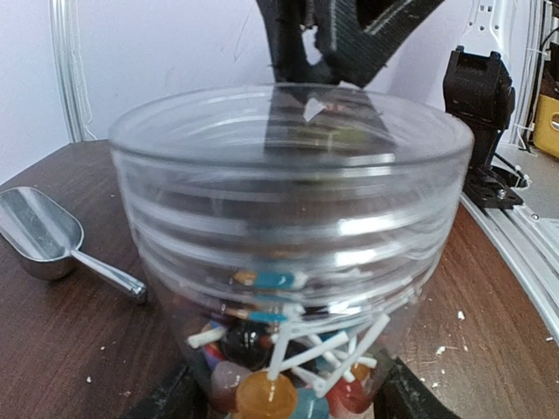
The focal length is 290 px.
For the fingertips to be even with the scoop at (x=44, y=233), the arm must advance 10 centimeters.
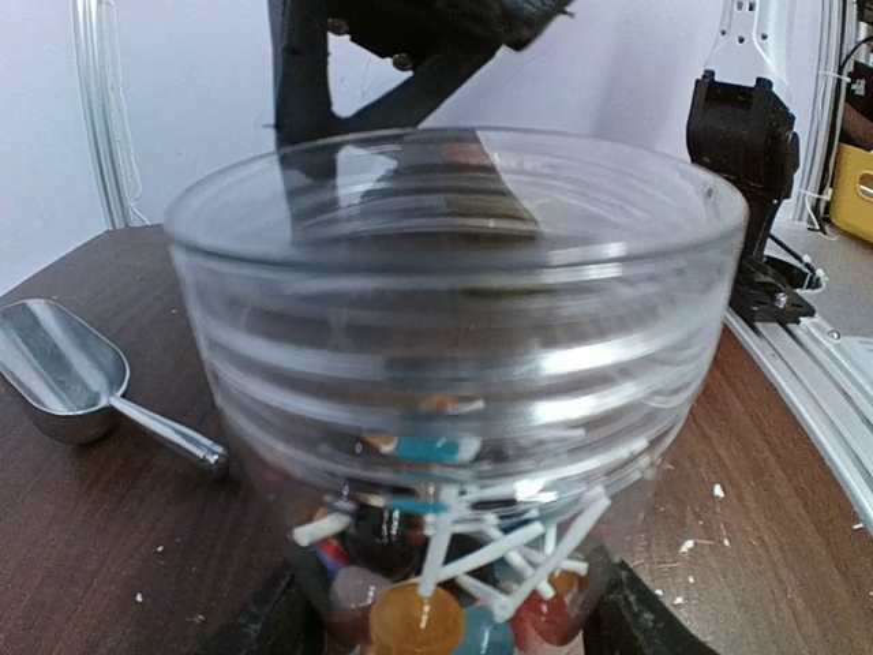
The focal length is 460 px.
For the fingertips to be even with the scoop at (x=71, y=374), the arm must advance 9 centimeters.
